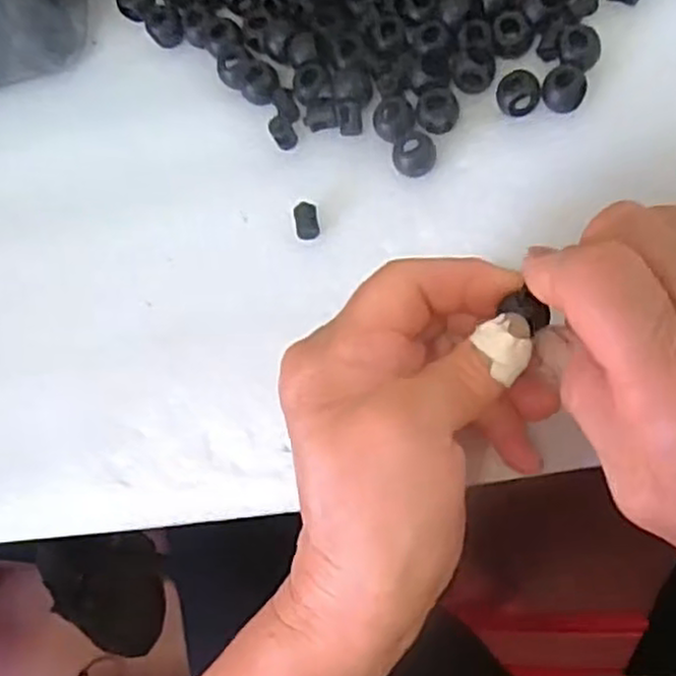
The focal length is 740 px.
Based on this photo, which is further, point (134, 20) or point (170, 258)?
point (134, 20)

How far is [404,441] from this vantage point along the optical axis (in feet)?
0.687

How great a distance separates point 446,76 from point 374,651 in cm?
23.1

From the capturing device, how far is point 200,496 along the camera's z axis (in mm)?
301

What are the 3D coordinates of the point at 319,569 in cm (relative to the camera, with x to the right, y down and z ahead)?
(-0.5, 7.4, 22.5)

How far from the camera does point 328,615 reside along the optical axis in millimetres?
222

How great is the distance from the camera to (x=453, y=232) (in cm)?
30.7

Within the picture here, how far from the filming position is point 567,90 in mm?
308

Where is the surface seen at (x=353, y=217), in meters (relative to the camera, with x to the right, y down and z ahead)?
(0.008, -0.047, 0.321)

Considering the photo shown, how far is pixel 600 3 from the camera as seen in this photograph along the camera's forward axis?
0.321 metres

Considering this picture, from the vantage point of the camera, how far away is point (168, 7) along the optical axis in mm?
374

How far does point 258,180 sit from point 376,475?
17.5cm

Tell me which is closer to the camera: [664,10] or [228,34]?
[664,10]

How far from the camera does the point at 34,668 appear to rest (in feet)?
3.454

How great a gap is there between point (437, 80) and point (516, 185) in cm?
5.6

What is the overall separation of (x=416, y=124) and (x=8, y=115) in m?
0.203

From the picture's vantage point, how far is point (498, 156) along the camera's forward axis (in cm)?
31.3

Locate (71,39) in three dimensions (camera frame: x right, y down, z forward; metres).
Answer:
(-0.121, -0.134, 0.383)

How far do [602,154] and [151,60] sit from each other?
21.4 centimetres

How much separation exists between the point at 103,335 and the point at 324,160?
0.122 metres
